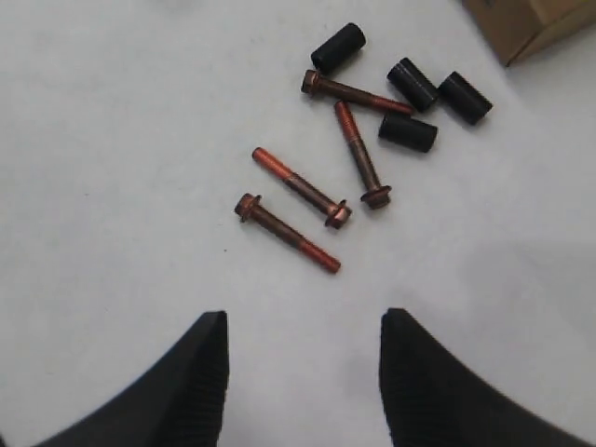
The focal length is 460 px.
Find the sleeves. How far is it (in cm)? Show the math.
Location: (409, 131)
Edges: (382, 122), (433, 141)
Span in pixels = √((433 − 382)² + (141 − 122)²) = 54 px
Physical span ≈ 3.4 cm
Depth = focal length × physical span ÷ span in pixels = 460 × 3.4 ÷ 54 = 29.0 cm
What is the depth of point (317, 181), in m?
0.300
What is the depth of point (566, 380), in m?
0.283
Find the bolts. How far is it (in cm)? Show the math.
Location: (290, 236)
Edges: (240, 200), (321, 267)
Span in pixels = √((321 − 240)² + (267 − 200)²) = 105 px
Physical span ≈ 6.6 cm
Depth = focal length × physical span ÷ span in pixels = 460 × 6.6 ÷ 105 = 28.9 cm
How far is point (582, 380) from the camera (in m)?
0.283
